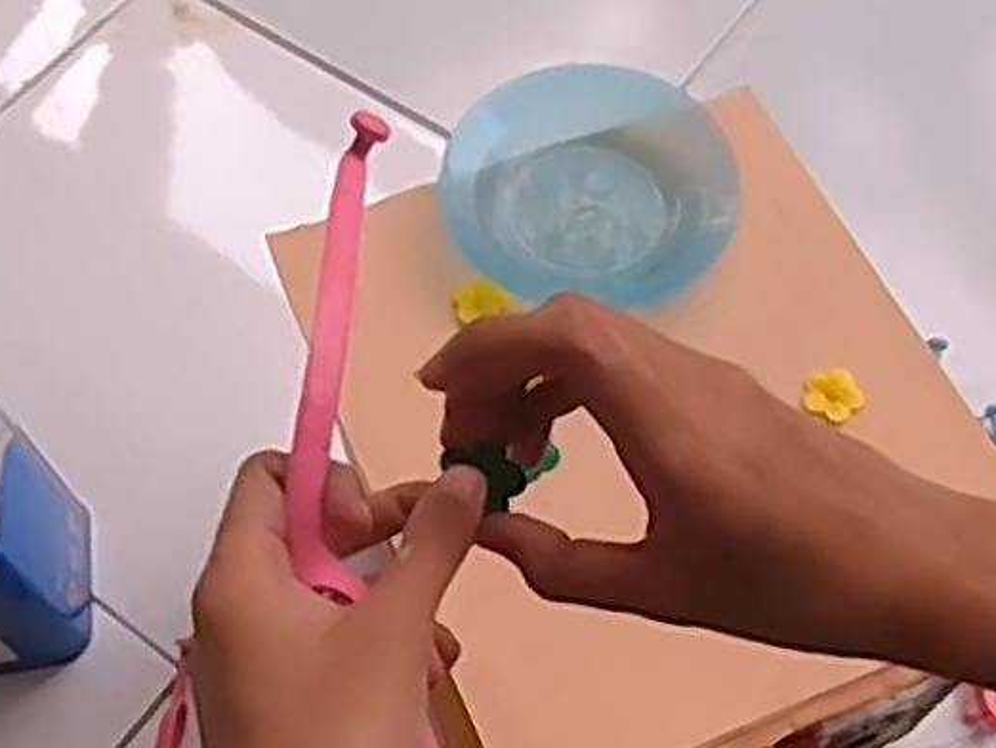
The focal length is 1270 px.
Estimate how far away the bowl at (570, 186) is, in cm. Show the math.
Edge pixels: (437, 186), (739, 186)
Physical size ≈ 13.6 cm
Apparent size = 739 − 437 = 302 px
Distance from the camera = focal length × physical size / apparent size = 1270 × 13.6 / 302 = 57.2 cm
